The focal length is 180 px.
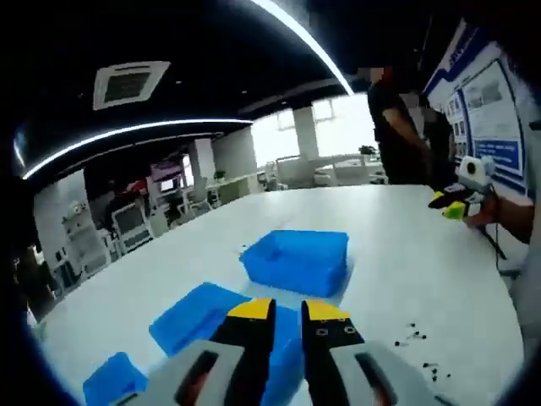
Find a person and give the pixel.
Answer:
(394, 127)

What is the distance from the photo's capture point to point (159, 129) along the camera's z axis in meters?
3.17

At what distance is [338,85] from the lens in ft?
11.09

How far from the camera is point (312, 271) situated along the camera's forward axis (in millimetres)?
229

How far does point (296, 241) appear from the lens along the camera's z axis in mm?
367

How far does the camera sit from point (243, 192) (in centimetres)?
418.4

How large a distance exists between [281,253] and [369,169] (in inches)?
79.35

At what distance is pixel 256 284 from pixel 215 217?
61.6 centimetres

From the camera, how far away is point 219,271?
1.191 feet

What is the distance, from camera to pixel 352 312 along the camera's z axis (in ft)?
0.66

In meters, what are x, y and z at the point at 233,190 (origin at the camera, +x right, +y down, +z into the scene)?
(-1.224, -0.715, 4.252)

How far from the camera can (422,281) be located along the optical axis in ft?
0.67

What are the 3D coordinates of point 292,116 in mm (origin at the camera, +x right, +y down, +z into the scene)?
(276, -2944, 4460)

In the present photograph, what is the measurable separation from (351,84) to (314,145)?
2.04 metres

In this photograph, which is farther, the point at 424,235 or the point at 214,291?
the point at 424,235

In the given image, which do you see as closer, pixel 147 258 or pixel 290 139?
pixel 147 258

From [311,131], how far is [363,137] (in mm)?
1449
